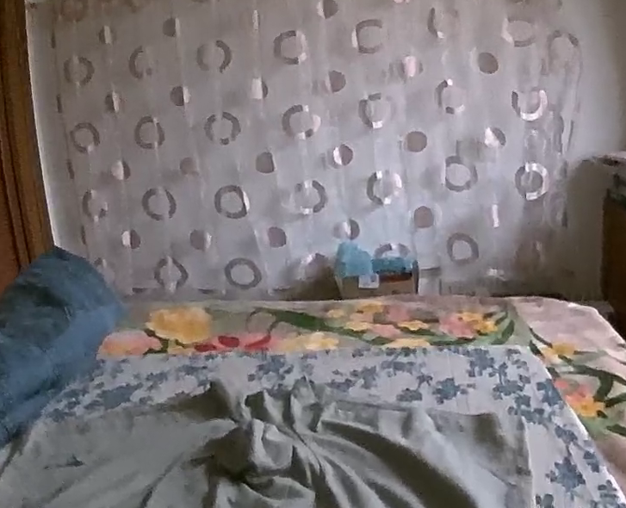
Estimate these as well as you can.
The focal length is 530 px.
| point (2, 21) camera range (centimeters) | 125 |
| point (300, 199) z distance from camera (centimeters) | 219 |
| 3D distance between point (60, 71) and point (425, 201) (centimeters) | 170 |
